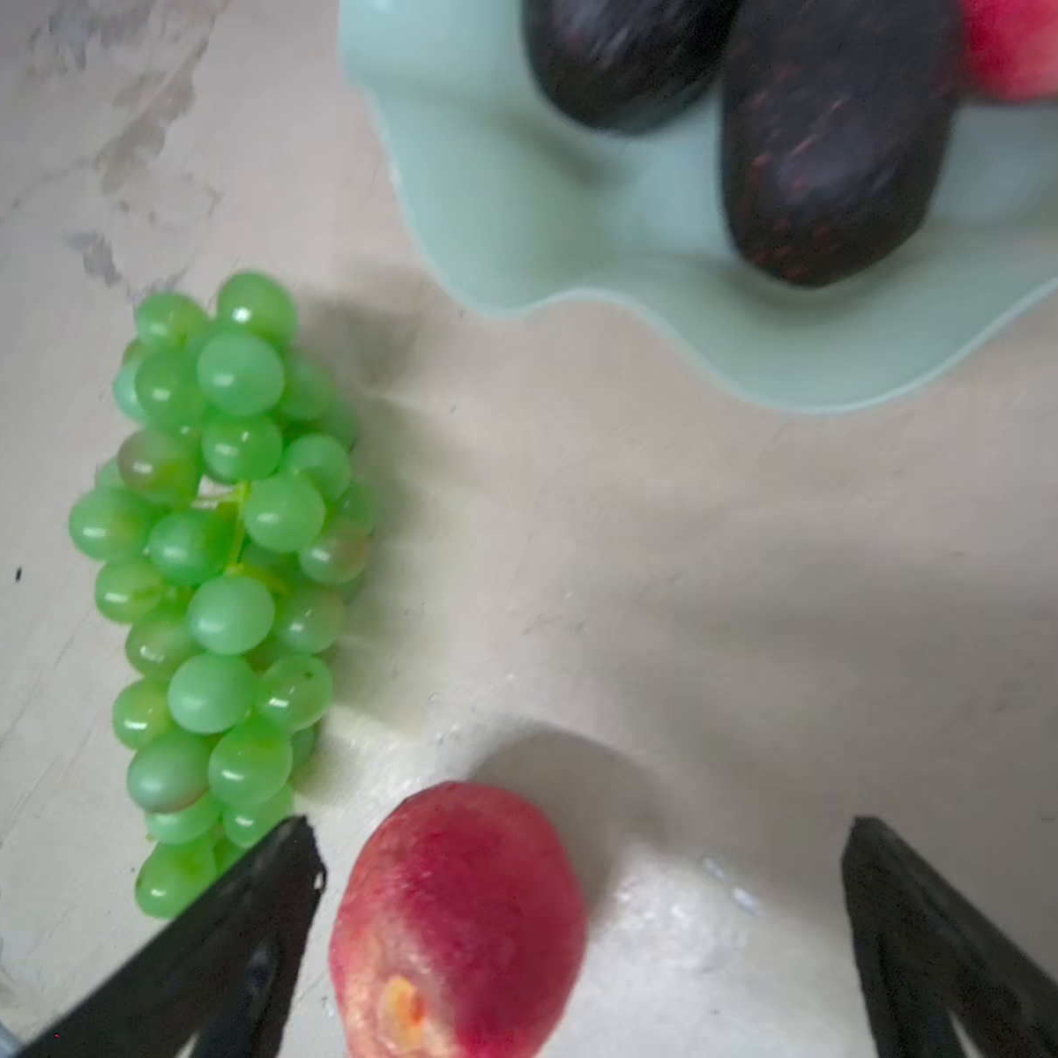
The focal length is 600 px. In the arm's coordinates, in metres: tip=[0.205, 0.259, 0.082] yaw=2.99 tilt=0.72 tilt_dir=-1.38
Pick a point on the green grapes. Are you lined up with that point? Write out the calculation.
Green grapes: pixel (220, 544)
Spot straight below the gripper: (647, 775)
Error right in the picture ≈ -0.106 m
Error up in the picture ≈ 0.058 m
Picture right, in the arm's axes = (cos(yaw), sin(yaw)) = (cos(2.99), sin(2.99)) = (-0.989, 0.151)
Picture up, in the arm's axes = (-sin(yaw), cos(yaw)) = (-0.151, -0.989)
Move = error right × picture right + error up × picture up = -0.106 × (-0.989, 0.151) + 0.058 × (-0.151, -0.989) = (0.096, -0.073) m
New position = tip + move = (0.205, 0.259) + (0.096, -0.073) = (0.301, 0.186) m
Length of the move = √(0.096² + (-0.073)²) = 0.121 m
Lined up (within 0.02 m)? 0.121 ≥ 0.02, so no
